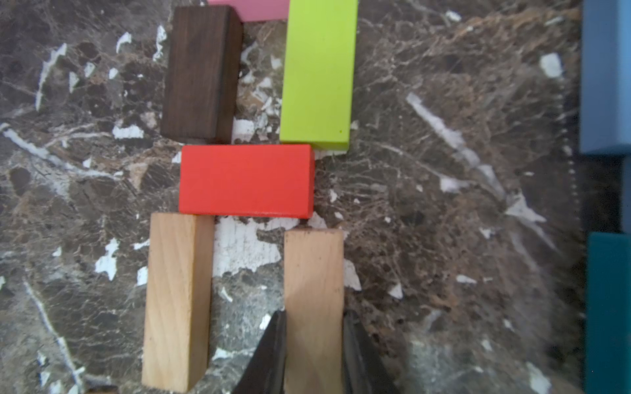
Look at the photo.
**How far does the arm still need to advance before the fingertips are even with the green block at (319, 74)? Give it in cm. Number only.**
4.4

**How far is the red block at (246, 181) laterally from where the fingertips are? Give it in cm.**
left: 3.0

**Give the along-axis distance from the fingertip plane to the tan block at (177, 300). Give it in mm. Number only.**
8

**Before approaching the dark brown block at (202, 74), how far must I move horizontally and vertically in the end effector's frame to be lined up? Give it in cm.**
left: 5.2, then up: 9.0

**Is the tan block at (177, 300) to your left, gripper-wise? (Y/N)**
Y

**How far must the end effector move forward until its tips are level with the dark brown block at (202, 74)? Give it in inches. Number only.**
2.1

